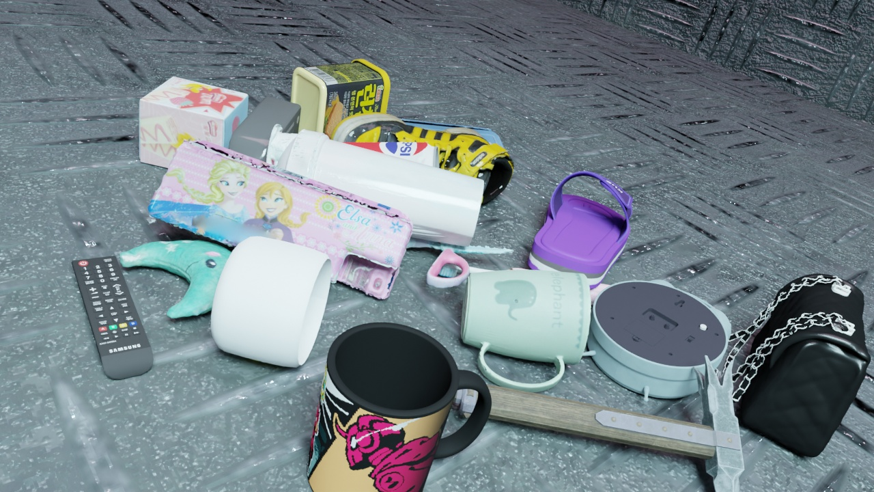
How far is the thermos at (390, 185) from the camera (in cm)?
64.5
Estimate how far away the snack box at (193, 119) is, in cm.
73.5
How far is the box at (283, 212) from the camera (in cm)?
57.2
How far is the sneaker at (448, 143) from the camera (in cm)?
79.1
